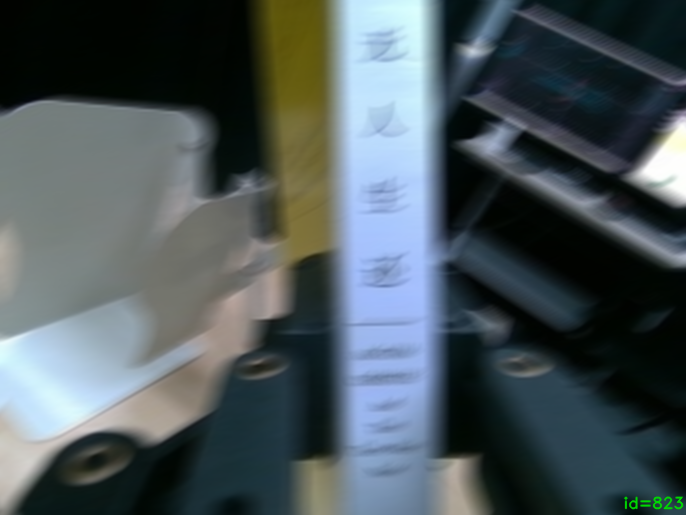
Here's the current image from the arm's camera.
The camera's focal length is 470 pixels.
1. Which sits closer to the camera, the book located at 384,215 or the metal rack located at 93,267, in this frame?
the book
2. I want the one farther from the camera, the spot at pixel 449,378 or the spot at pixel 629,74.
the spot at pixel 629,74
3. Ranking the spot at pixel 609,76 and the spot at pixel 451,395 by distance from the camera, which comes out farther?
the spot at pixel 609,76
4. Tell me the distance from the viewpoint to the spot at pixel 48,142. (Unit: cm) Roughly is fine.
25 cm
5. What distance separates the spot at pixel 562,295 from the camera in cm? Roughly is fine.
189 cm
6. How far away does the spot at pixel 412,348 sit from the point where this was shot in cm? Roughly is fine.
7 cm
